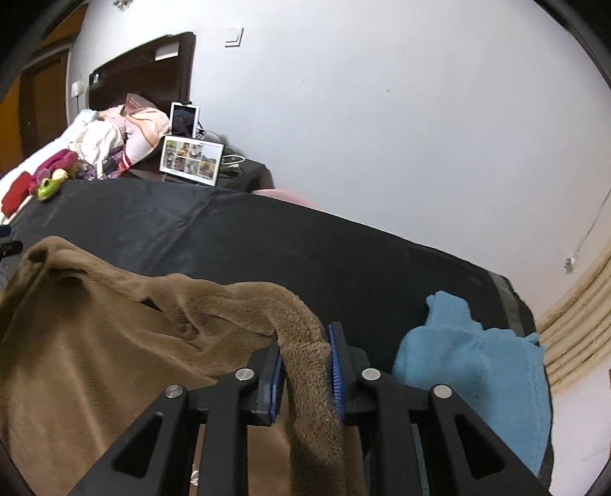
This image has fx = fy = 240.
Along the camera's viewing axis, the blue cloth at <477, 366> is 0.17 m out.
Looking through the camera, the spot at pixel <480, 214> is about 0.65 m away.
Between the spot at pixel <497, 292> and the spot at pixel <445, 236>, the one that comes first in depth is the spot at pixel <497, 292>.
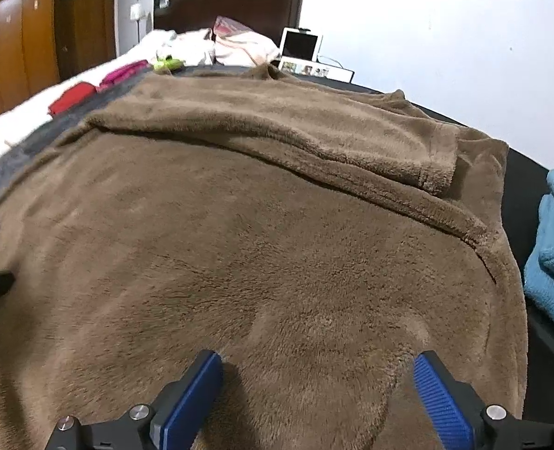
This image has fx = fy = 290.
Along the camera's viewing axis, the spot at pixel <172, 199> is 0.19 m out.
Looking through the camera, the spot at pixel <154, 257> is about 0.15 m away.
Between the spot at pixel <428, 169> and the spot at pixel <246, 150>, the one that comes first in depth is the spot at pixel <428, 169>.
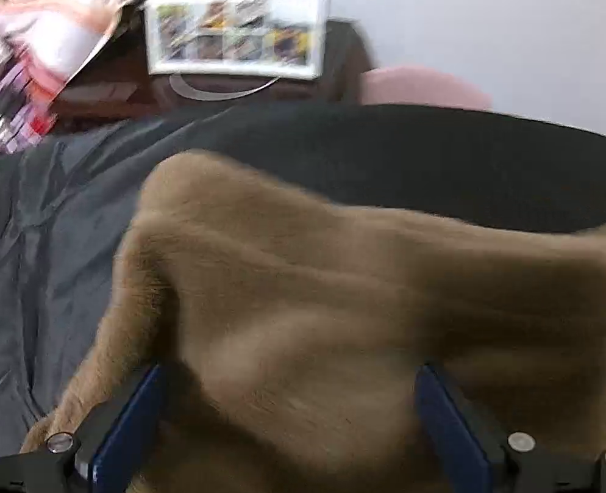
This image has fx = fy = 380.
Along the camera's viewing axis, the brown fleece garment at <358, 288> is 0.12 m out.
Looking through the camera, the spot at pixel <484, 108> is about 0.71 m away.
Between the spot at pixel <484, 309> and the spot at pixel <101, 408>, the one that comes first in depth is the spot at pixel <101, 408>.
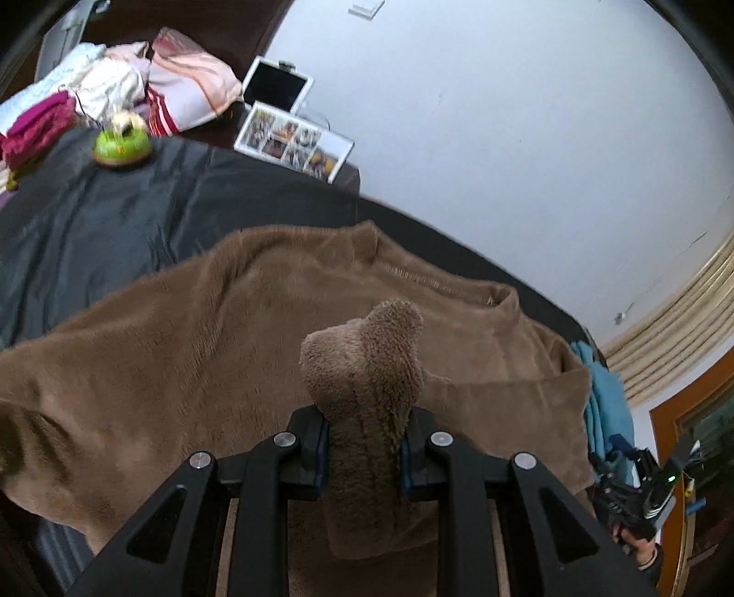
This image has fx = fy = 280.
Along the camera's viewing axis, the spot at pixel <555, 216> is 0.78 m out.
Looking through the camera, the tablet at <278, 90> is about 0.57 m away.
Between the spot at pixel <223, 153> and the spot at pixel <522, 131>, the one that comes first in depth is the spot at pixel <223, 153>.
